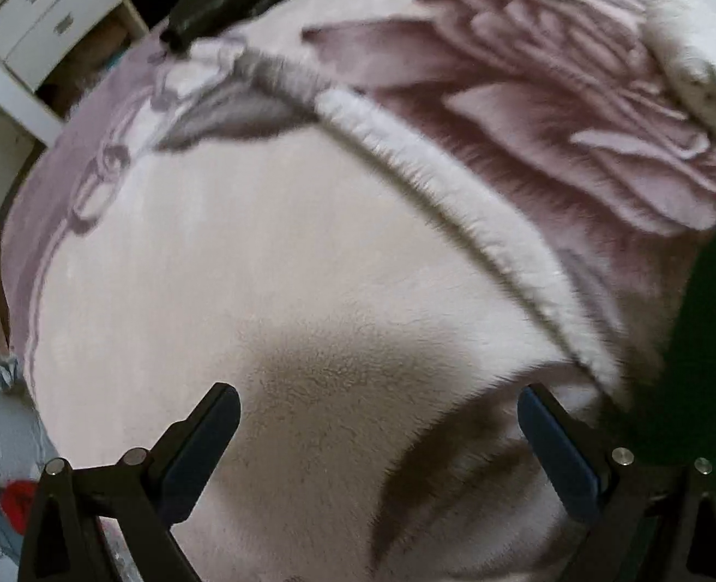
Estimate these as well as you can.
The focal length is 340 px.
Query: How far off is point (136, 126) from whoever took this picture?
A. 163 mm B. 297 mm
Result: B. 297 mm
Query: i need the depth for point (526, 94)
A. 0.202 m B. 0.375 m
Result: A. 0.202 m
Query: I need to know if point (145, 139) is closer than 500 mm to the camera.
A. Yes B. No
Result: A. Yes
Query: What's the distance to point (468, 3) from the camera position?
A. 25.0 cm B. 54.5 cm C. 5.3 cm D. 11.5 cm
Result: A. 25.0 cm
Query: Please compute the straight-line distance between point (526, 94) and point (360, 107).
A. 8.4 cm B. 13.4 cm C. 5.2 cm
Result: B. 13.4 cm
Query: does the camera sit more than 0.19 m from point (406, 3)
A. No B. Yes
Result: B. Yes
